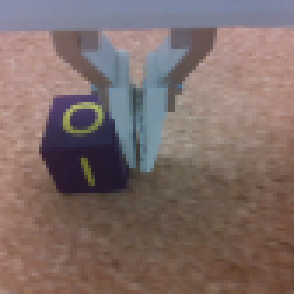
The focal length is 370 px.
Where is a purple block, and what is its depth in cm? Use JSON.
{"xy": [82, 152], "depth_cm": 16.9}
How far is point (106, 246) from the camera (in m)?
0.159
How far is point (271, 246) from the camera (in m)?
0.155
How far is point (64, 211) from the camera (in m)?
0.172
